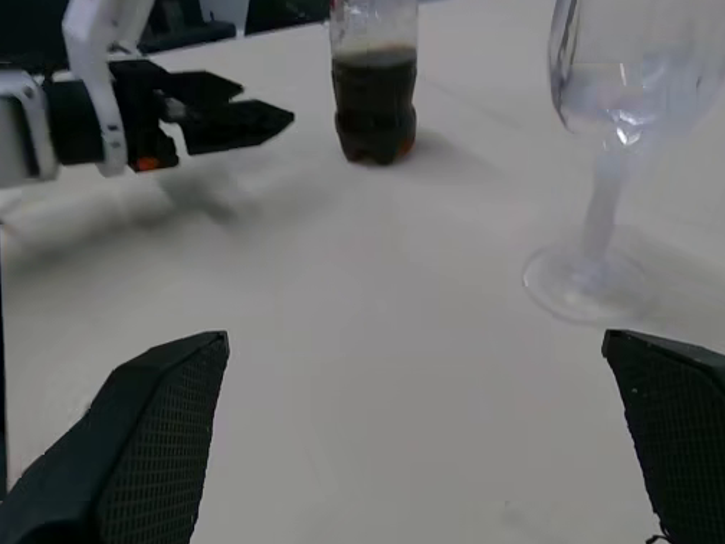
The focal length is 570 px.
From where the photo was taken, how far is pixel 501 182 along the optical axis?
0.43 m

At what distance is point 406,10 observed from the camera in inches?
15.26

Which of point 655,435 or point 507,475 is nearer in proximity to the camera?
point 655,435

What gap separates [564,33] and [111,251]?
0.31m

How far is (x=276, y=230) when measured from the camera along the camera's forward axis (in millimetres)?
397

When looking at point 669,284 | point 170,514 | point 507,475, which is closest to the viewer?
point 170,514

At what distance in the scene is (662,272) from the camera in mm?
336

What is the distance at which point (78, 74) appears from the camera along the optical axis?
0.35m

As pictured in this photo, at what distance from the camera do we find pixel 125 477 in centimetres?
6.2

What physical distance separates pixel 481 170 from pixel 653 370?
379 mm

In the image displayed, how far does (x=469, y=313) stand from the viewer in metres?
0.32

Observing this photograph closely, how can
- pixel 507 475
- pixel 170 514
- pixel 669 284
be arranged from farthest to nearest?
pixel 669 284 → pixel 507 475 → pixel 170 514

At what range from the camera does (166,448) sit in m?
0.07

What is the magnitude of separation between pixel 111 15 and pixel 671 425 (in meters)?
0.37

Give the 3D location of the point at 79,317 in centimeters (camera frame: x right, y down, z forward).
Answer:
(-17.0, 2.7, 34.2)

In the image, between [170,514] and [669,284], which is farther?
[669,284]

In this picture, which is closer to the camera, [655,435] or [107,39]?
[655,435]

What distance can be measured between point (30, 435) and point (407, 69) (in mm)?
324

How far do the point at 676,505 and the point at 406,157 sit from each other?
411mm

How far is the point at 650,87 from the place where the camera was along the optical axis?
22.3cm

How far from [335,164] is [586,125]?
251 mm

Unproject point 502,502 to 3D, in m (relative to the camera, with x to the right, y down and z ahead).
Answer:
(0.057, 0.093, 0.225)

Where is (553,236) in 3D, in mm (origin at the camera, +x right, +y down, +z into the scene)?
(124, -23, 369)
